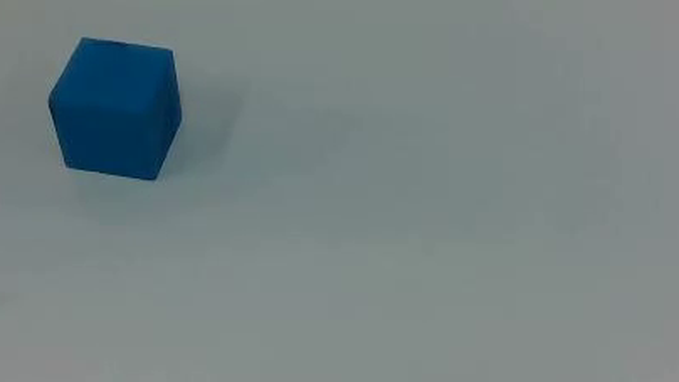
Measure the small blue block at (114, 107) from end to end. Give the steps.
Actual span ≈ 6.5 cm
Endpoints: (105, 171), (124, 45)
Span in pixels = √((124 − 105)² + (171 − 45)²) = 127 px
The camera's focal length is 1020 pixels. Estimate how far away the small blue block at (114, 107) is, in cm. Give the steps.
Distance = focal length × actual span / span in pixels = 1020 × 6.5 / 127 = 52.2 cm
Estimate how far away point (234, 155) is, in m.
0.543
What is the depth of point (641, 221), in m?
0.505
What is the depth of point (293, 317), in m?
0.474
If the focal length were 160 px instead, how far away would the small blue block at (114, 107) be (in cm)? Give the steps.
Distance = focal length × actual span / span in pixels = 160 × 6.5 / 127 = 8.2 cm
